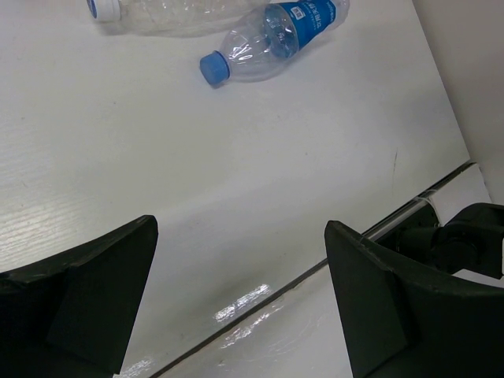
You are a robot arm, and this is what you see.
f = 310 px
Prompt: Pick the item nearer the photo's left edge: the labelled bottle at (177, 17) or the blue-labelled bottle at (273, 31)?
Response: the labelled bottle

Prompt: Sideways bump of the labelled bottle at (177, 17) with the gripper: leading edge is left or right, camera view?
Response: left

